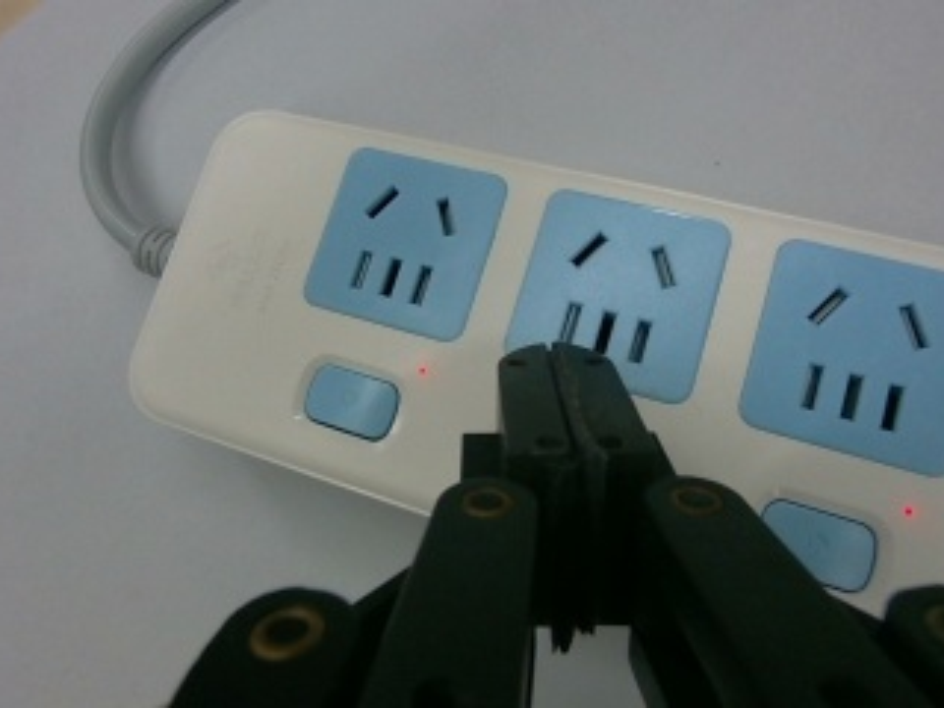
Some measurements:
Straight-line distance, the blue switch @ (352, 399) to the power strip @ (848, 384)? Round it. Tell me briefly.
Around 0.09 m, point to point.
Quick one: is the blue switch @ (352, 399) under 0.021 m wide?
yes
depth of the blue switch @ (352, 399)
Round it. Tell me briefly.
0.12 m, roughly.
